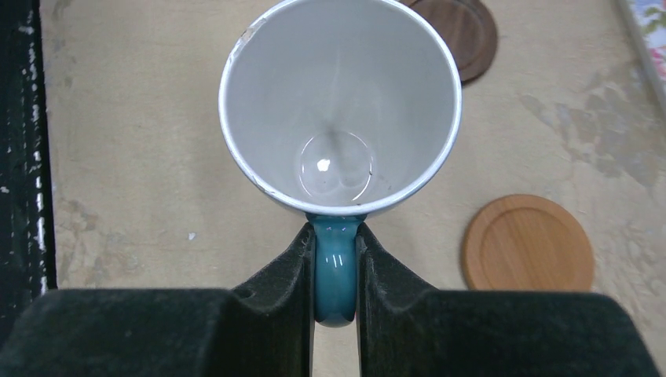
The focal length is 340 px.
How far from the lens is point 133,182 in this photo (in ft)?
0.823

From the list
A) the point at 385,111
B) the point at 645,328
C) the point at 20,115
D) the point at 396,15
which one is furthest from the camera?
the point at 20,115

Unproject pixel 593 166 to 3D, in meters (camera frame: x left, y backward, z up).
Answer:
(-0.191, -0.253, 0.021)

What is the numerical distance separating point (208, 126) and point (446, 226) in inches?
7.58

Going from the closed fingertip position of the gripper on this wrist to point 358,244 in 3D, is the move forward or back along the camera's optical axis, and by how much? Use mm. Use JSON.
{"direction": "back", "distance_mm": 34}

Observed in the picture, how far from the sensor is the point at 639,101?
0.865 ft

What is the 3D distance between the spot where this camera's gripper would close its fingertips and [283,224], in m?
0.102

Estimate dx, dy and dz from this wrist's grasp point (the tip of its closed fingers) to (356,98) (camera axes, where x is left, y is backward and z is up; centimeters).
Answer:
(-1.0, -1.5, 6.1)

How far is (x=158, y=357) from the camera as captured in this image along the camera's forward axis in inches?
1.21

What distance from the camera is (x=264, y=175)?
0.124 meters

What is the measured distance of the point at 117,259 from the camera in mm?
239

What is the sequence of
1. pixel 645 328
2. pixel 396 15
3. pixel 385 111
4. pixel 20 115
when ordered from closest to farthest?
pixel 396 15 → pixel 385 111 → pixel 645 328 → pixel 20 115

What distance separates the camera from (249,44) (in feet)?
0.386

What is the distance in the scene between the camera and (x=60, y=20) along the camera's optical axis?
27.9 cm

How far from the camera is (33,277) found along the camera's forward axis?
0.768ft

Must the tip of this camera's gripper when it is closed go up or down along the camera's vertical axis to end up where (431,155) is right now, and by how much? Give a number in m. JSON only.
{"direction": "up", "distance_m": 0.029}

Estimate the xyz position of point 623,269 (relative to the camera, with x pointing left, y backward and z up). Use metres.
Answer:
(-0.200, -0.238, -0.053)

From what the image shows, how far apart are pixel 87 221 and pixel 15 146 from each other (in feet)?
0.273

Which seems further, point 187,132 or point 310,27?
point 187,132

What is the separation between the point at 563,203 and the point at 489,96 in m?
0.097

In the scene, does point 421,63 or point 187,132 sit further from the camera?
point 187,132

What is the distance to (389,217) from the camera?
24.5 centimetres

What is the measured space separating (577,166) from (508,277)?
103 millimetres

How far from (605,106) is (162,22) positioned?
14.20 inches

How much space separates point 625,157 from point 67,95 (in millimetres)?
433

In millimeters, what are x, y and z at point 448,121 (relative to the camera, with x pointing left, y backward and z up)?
(-38, -119, 25)

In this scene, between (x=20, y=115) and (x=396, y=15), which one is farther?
(x=20, y=115)
